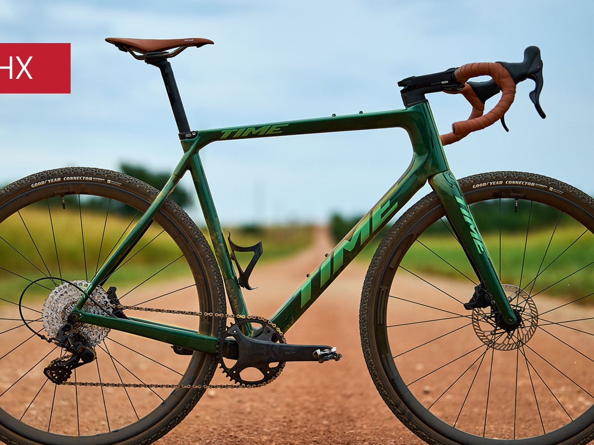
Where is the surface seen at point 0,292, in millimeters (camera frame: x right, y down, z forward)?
(-4838, 1147, 9551)

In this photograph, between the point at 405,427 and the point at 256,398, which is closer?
the point at 405,427

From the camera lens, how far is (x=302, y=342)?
5.40 meters

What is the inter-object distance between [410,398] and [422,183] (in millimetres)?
1058

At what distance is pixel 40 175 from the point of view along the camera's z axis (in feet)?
9.77

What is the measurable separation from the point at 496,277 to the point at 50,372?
2.22m

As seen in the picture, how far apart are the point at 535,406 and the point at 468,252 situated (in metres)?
1.58

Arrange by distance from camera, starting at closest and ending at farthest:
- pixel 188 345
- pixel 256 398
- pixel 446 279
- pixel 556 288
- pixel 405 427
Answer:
pixel 188 345 < pixel 405 427 < pixel 256 398 < pixel 556 288 < pixel 446 279

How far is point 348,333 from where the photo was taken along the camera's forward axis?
20.9ft

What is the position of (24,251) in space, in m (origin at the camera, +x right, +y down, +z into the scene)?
(-6.59, 0.70, 14.21)

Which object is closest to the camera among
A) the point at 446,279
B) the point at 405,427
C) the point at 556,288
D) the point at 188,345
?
the point at 188,345

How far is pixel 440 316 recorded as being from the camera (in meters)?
8.09

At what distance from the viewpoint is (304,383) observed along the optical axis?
4.43 metres

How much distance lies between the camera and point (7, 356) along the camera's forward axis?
5208 millimetres

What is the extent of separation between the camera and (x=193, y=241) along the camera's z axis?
114 inches

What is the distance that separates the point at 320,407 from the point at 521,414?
125 cm

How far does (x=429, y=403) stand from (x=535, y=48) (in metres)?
2.30

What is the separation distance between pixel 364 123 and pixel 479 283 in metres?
0.99

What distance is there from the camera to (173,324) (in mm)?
3033

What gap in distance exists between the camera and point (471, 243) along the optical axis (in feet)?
9.52

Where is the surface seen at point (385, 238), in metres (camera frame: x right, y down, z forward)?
(0.43, 0.08, 2.79)

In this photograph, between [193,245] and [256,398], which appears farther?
[256,398]

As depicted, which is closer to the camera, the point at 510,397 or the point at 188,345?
the point at 188,345
